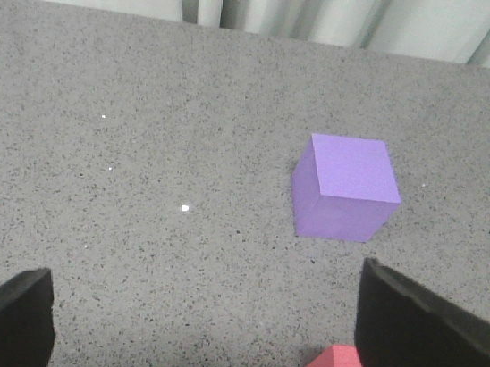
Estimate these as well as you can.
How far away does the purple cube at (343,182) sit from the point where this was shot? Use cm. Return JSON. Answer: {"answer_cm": 33}
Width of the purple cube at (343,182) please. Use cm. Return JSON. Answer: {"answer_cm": 9}
